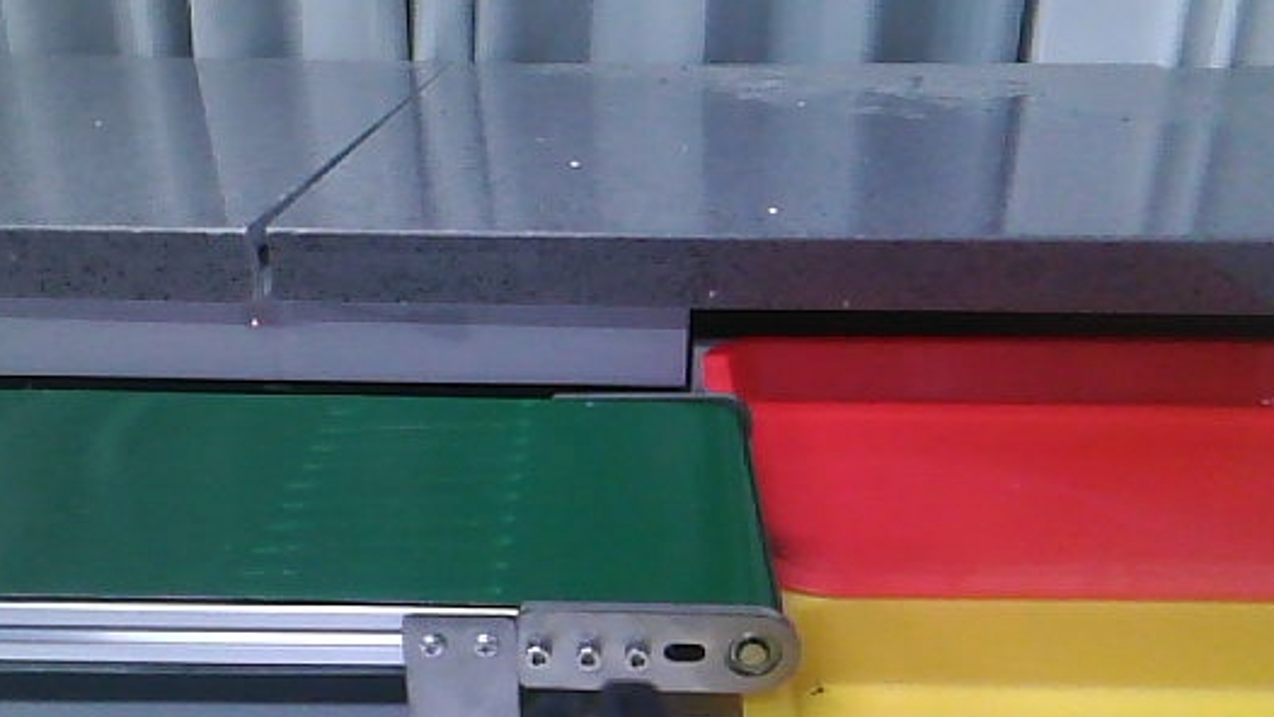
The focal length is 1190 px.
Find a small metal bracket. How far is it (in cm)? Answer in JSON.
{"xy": [461, 655], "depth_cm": 34.6}
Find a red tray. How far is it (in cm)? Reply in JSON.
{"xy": [928, 466], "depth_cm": 56.6}
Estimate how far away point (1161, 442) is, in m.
0.590
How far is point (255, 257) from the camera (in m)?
0.613
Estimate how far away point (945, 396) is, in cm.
62.6
